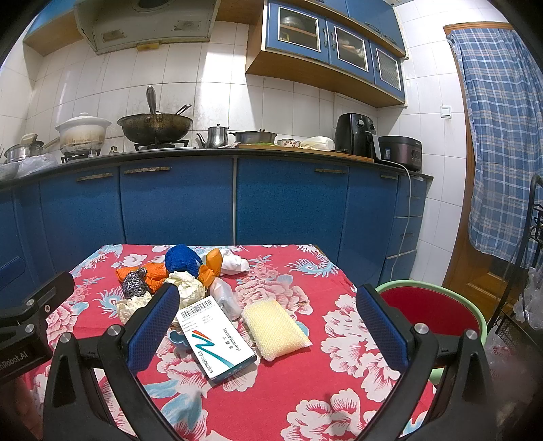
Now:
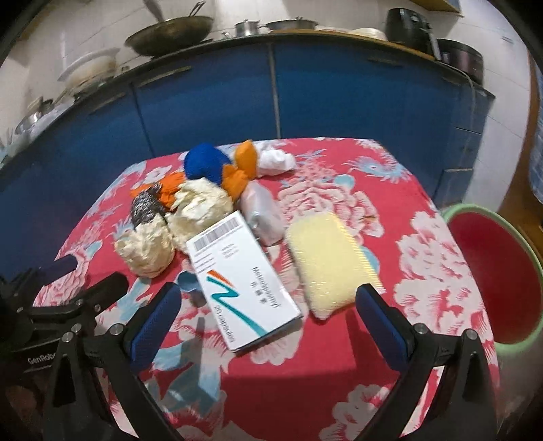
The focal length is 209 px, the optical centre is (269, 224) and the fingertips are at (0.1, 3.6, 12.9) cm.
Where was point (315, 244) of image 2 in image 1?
[262, 318]
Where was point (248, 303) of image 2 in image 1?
[221, 349]
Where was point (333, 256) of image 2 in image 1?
[275, 325]
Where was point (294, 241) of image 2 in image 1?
[248, 317]
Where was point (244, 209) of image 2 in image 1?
[213, 295]
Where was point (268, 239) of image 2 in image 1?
[230, 317]
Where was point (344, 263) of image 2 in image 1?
[284, 329]
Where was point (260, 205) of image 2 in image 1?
[225, 294]
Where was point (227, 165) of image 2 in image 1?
[202, 265]
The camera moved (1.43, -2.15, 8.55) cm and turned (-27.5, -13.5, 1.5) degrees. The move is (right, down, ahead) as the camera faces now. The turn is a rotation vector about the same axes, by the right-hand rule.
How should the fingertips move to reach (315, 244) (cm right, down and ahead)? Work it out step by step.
Same point in image 1: (262, 318)
Lens distortion: too large to triangulate
Depth by eye ≈ 15.3 cm
Right of the camera = (x − centre x) × depth / focal length = (315 − 269) × 15.3 / 209 = 3.4 cm
Down from the camera = (y − centre y) × depth / focal length = (244 − 224) × 15.3 / 209 = 1.5 cm
Offset = (right, down, depth) − fingertips = (3.4, 1.5, 15.3) − (0.1, 3.6, 12.9) = (3.3, -2.1, 2.4) cm
If I closed now, would that point be between the fingertips? no
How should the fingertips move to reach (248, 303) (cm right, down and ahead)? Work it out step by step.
Same point in image 1: (221, 349)
Lens distortion: too large to triangulate
Depth by eye ≈ 11.8 cm
Right of the camera ≈ -1.2 cm
Down from the camera ≈ 4.7 cm
Offset = (right, down, depth) − fingertips = (-1.2, 4.7, 11.8) − (0.1, 3.6, 12.9) = (-1.3, 1.1, -1.1) cm
If I closed now, would that point be between the fingertips? yes
